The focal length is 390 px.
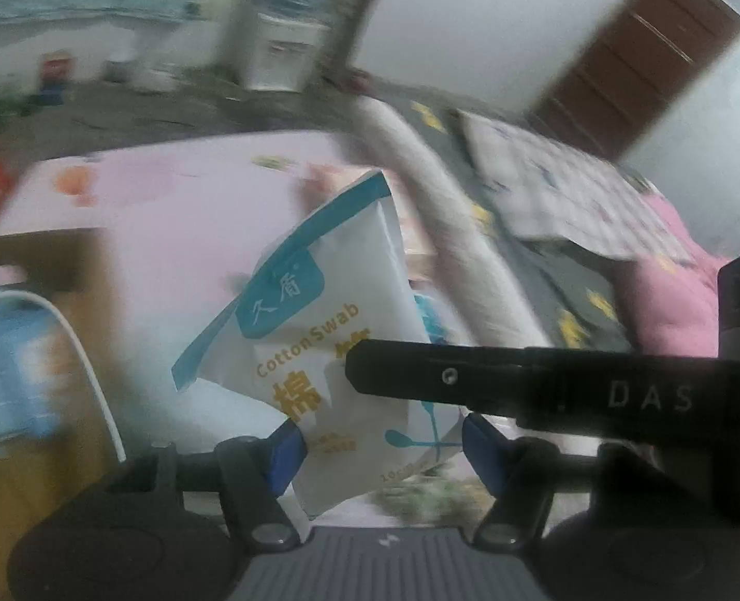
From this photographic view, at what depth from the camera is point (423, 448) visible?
0.429ft

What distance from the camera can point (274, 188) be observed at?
51.4 cm

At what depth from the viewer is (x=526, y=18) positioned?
1.777 m

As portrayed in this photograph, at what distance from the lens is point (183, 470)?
3.21 inches

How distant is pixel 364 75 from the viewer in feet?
5.583

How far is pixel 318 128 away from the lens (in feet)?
4.726

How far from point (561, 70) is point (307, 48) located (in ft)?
6.927

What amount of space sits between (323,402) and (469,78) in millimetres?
2565

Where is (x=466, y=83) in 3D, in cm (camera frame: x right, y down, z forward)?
(59.9, -141.7, 216.6)

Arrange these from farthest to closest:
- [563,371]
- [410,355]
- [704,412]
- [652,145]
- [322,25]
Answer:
[652,145], [322,25], [410,355], [563,371], [704,412]

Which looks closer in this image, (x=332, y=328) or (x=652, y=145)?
(x=332, y=328)

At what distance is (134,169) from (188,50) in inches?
50.92

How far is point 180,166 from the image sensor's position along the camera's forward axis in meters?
0.468

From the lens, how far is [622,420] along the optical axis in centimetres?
7.2

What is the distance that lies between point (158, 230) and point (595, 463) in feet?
1.528

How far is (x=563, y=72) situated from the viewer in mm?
2340

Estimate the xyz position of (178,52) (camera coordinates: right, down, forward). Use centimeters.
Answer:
(-80.4, -106.1, 123.7)

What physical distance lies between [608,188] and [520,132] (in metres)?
0.366

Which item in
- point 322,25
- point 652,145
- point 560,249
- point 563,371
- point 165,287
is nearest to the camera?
point 563,371

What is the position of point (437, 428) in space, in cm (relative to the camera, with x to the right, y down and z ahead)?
(2.4, 4.5, 13.0)

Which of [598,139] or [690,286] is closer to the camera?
[690,286]

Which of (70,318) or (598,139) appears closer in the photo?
(70,318)

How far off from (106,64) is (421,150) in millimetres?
1452
